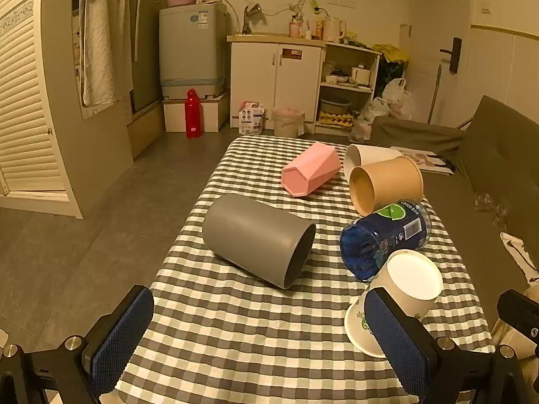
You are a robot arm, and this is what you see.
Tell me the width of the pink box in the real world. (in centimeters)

5.6 centimeters

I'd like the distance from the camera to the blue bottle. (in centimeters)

24.3 centimeters

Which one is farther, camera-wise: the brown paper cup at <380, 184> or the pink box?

the pink box

